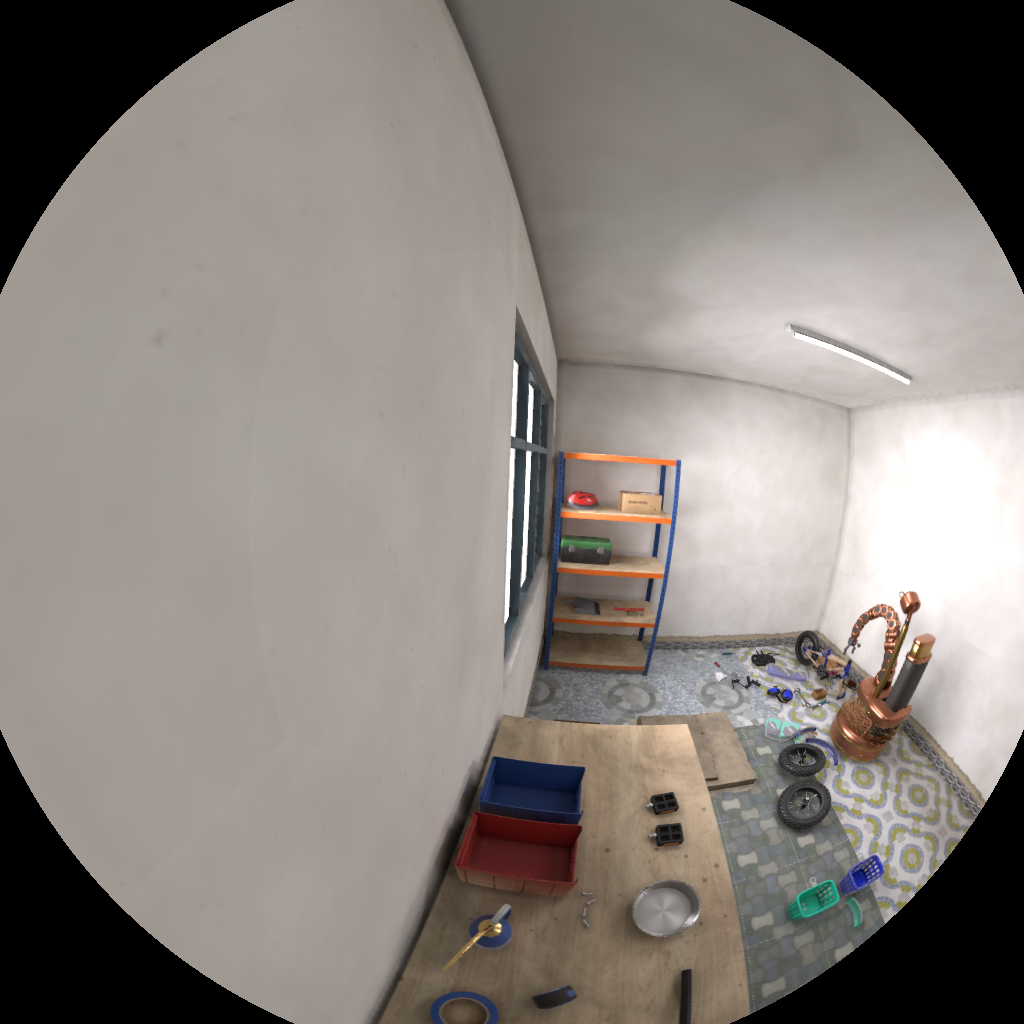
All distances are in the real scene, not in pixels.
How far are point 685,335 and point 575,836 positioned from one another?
94.37 inches

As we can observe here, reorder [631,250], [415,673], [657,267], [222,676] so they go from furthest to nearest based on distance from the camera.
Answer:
[657,267] > [631,250] > [415,673] > [222,676]

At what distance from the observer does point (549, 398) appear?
2.40 metres

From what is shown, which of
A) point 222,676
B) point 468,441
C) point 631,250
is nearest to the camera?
point 222,676

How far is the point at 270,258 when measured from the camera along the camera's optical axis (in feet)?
0.41

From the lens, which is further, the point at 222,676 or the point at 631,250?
the point at 631,250

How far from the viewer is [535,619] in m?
2.08

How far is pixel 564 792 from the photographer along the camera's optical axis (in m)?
0.67

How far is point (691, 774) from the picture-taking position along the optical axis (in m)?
0.67

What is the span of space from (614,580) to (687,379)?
1904mm

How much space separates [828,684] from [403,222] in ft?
12.71

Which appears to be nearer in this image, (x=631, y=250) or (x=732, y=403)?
(x=631, y=250)

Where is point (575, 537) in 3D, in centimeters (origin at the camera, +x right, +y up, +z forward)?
(51.1, -20.5, 266.0)

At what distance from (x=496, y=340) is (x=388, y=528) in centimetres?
53.4

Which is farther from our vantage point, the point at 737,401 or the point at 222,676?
the point at 737,401

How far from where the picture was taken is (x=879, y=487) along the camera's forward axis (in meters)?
1.75

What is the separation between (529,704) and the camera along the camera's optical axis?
2136 mm

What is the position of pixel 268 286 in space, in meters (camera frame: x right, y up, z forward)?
(-0.147, 0.136, 0.132)

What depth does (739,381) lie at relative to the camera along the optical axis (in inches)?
93.42

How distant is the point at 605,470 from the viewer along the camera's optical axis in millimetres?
2743

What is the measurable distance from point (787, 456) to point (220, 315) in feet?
11.74

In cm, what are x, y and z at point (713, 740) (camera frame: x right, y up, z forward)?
(131.4, -149.1, 155.0)

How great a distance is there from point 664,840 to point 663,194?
1.75m
